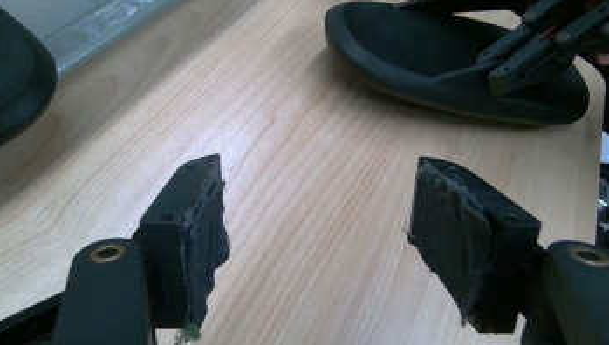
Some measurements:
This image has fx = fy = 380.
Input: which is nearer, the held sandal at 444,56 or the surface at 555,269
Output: surface at 555,269
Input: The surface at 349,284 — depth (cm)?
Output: 21.7
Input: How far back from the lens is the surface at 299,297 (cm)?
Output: 20.3
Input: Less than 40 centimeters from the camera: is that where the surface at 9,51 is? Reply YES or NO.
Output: YES
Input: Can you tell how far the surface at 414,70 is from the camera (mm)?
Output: 274
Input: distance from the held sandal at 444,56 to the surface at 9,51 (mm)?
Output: 283
